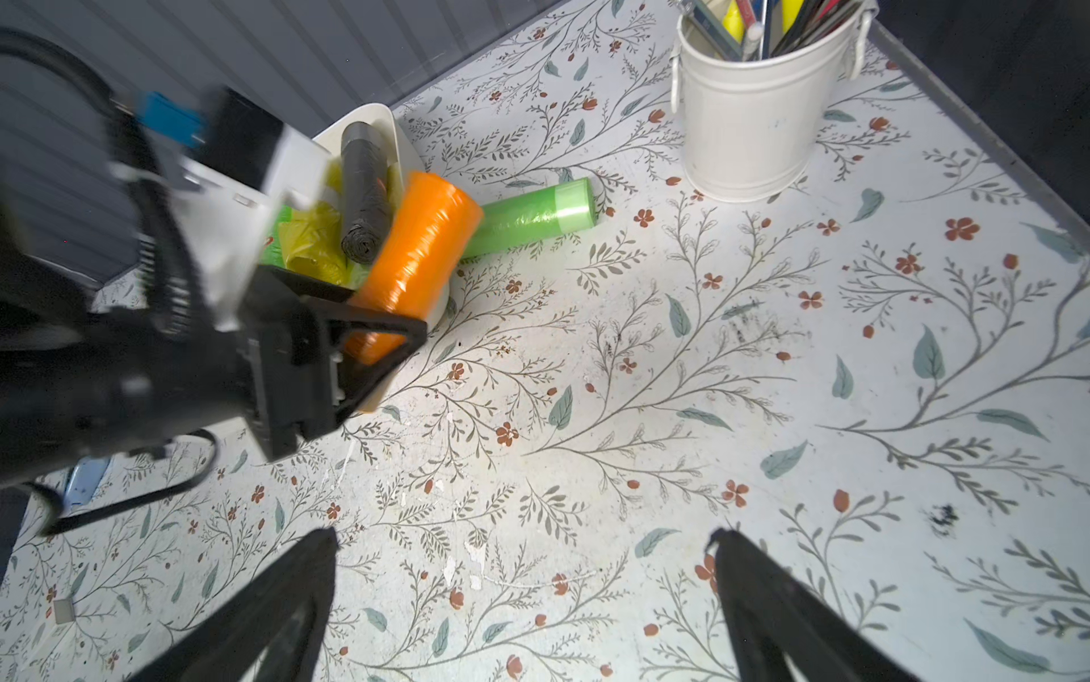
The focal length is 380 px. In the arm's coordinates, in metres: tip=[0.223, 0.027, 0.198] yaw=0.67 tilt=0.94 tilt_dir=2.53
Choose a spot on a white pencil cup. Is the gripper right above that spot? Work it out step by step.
White pencil cup: at (748, 117)
Spot straight below the gripper: (632, 533)
Offset right in the picture ≈ 0.105 m
Offset up in the picture ≈ 0.221 m
Picture right, in the arm's axes = (cos(yaw), sin(yaw)) = (cos(0.67), sin(0.67)) = (0.784, 0.621)
Picture up, in the arm's axes = (-sin(yaw), cos(yaw)) = (-0.621, 0.784)
Move = offset right × picture right + offset up × picture up = 0.105 × (0.784, 0.621) + 0.221 × (-0.621, 0.784) = (-0.055, 0.238) m
Target = tip + move = (0.223, 0.027) + (-0.055, 0.238) = (0.168, 0.265) m
Length of the move = √((-0.055)² + 0.238²) = 0.244 m
Lined up (within 0.02 m)? 0.244 ≥ 0.02, so no
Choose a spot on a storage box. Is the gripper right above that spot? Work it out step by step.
Storage box: at (406, 148)
Spot straight below the gripper: (632, 533)
Offset right in the picture ≈ -0.185 m
Offset up in the picture ≈ 0.332 m
Picture right, in the arm's axes = (cos(yaw), sin(yaw)) = (cos(0.67), sin(0.67)) = (0.784, 0.621)
Picture up, in the arm's axes = (-sin(yaw), cos(yaw)) = (-0.621, 0.784)
Move = offset right × picture right + offset up × picture up = -0.185 × (0.784, 0.621) + 0.332 × (-0.621, 0.784) = (-0.351, 0.145) m
Target = tip + move = (0.223, 0.027) + (-0.351, 0.145) = (-0.128, 0.172) m
Length of the move = √((-0.351)² + 0.145²) = 0.380 m
Lined up (within 0.02 m)? 0.380 ≥ 0.02, so no
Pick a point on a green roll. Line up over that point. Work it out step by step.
Green roll: at (531, 215)
Spot straight below the gripper: (632, 533)
Offset right in the picture ≈ -0.056 m
Offset up in the picture ≈ 0.233 m
Picture right, in the arm's axes = (cos(yaw), sin(yaw)) = (cos(0.67), sin(0.67)) = (0.784, 0.621)
Picture up, in the arm's axes = (-sin(yaw), cos(yaw)) = (-0.621, 0.784)
Move = offset right × picture right + offset up × picture up = -0.056 × (0.784, 0.621) + 0.233 × (-0.621, 0.784) = (-0.189, 0.148) m
Target = tip + move = (0.223, 0.027) + (-0.189, 0.148) = (0.034, 0.175) m
Length of the move = √((-0.189)² + 0.148²) = 0.240 m
Lined up to begin with (within 0.02 m)? 0.240 ≥ 0.02, so no
